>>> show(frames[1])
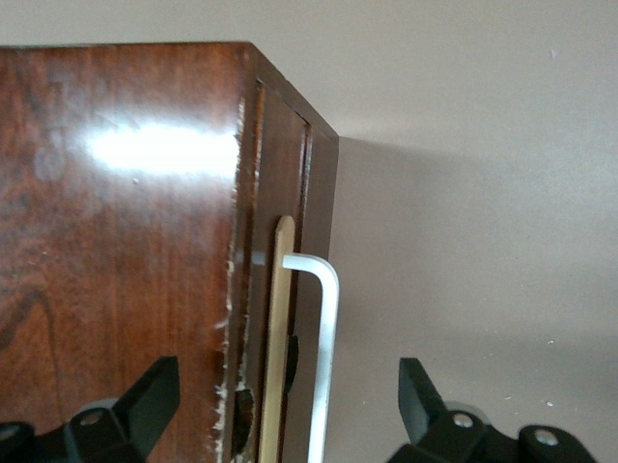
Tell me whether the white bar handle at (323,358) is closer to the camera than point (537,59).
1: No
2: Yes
2: Yes
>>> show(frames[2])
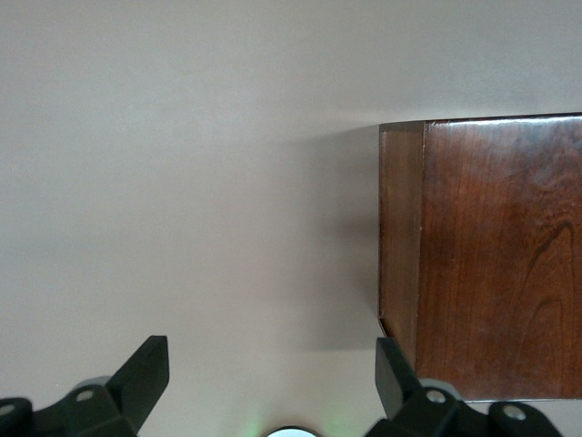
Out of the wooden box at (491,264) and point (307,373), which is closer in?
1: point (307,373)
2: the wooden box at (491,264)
2: the wooden box at (491,264)
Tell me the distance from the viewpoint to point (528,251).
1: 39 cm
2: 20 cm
1: 39 cm
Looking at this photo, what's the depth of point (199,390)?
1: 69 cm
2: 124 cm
1: 69 cm
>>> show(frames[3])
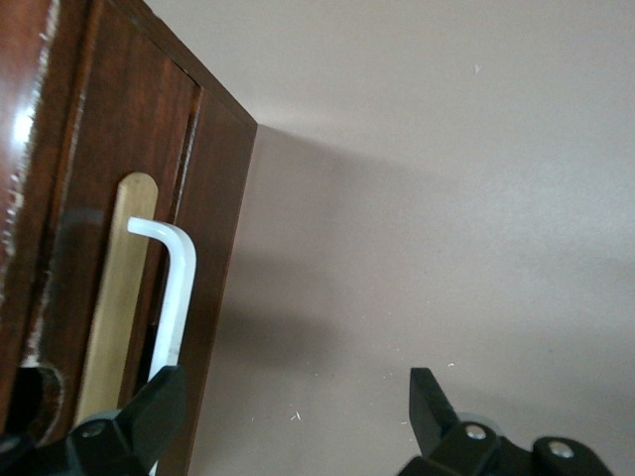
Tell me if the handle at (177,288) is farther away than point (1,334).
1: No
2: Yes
2: Yes
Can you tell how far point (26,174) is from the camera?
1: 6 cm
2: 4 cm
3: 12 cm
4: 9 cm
3: 12 cm
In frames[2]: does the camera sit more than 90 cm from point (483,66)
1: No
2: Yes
1: No
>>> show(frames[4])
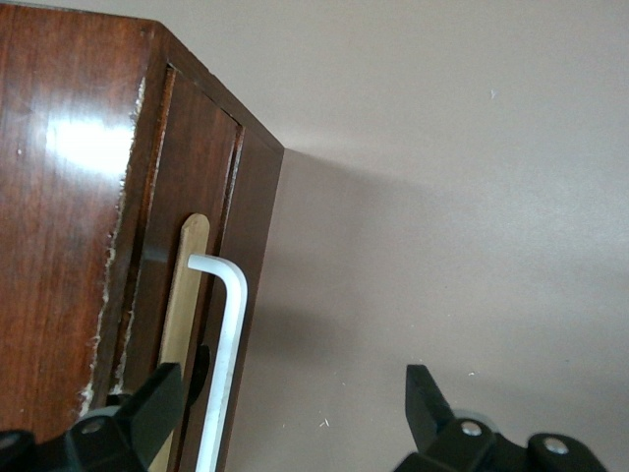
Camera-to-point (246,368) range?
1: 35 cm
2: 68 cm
1: 35 cm
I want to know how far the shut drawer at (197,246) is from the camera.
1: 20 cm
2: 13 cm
1: 20 cm
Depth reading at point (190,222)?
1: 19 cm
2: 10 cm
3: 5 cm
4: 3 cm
1: 19 cm
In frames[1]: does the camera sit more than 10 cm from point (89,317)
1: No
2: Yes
2: Yes
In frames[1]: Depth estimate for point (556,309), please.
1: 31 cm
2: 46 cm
1: 31 cm
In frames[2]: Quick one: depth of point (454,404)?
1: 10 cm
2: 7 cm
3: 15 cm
1: 10 cm
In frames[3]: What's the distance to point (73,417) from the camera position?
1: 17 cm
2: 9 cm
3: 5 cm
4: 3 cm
1: 17 cm
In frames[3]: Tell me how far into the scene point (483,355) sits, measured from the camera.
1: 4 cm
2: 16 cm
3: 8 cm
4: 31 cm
4: 31 cm
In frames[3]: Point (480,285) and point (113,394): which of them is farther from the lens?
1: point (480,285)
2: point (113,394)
1: point (480,285)
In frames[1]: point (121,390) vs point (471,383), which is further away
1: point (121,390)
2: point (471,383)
2: point (471,383)
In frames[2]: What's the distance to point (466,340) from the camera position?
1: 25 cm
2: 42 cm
2: 42 cm
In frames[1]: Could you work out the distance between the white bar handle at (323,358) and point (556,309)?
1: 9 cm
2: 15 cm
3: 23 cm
3: 23 cm
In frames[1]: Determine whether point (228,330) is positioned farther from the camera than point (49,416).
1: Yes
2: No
2: No
